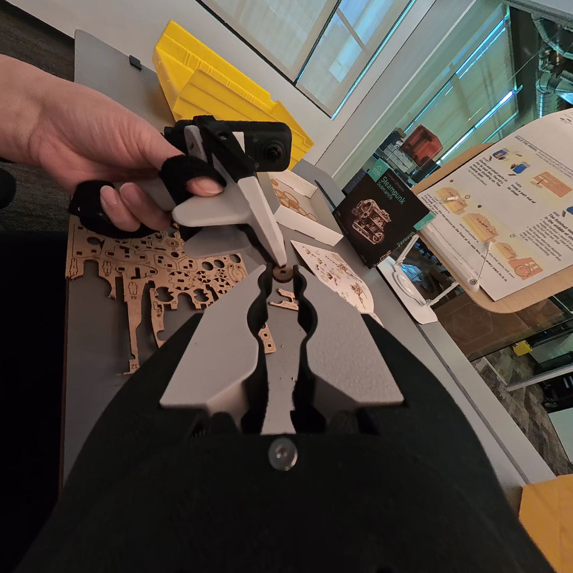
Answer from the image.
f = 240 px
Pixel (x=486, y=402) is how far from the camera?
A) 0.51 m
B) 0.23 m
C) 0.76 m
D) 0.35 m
A) 0.51 m
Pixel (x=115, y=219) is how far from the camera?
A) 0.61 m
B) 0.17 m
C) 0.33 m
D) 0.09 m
B) 0.17 m
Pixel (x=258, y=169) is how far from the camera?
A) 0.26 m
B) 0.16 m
A) 0.26 m
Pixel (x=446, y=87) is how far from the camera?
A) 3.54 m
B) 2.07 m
A) 3.54 m
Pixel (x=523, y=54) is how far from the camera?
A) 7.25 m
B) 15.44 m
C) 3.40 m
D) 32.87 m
C) 3.40 m
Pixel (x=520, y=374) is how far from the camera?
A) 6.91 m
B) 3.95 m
B) 3.95 m
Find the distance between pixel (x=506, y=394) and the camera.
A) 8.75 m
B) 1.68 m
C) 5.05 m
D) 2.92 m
D) 2.92 m
